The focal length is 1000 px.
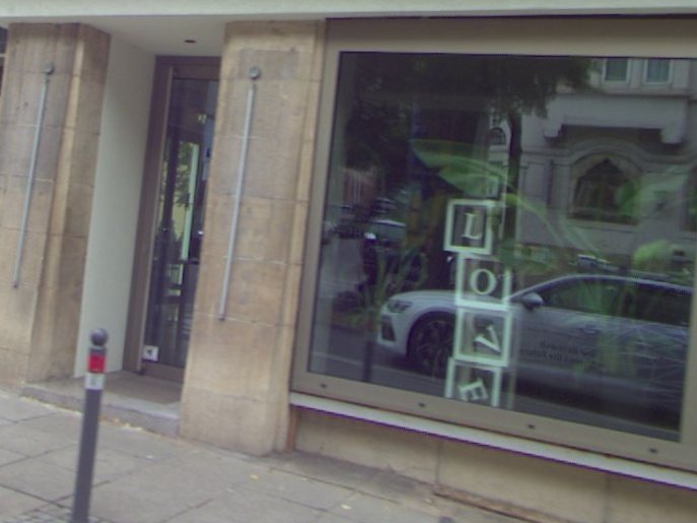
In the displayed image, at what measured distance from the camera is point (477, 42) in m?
6.03

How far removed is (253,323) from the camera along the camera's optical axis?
6301 millimetres

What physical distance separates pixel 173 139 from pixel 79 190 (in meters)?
1.36

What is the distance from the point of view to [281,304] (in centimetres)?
625

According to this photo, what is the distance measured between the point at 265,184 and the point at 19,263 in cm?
192

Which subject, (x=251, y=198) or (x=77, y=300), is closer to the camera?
(x=251, y=198)

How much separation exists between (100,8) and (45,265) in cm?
178

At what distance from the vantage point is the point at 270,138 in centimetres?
634

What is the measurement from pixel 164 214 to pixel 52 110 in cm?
157

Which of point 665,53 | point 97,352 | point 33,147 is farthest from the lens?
point 97,352

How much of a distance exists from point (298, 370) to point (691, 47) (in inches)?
110

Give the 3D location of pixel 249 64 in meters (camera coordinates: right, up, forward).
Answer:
(-0.64, 1.22, 6.41)

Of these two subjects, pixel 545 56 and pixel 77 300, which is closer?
pixel 545 56

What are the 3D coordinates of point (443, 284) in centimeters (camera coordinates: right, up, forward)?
(120, -29, 1405)

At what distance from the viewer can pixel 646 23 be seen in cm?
579

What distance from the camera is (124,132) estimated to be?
7.50m

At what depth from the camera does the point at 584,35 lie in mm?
5884

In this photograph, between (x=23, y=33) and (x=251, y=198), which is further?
(x=23, y=33)

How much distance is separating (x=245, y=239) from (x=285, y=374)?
2.77 feet

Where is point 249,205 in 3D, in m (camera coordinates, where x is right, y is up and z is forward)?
(-0.63, 0.34, 6.35)

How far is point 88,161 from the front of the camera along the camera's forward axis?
7069 mm

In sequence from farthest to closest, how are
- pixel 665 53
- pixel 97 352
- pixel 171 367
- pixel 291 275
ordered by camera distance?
pixel 171 367, pixel 97 352, pixel 291 275, pixel 665 53

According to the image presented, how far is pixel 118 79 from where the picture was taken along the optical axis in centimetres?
735
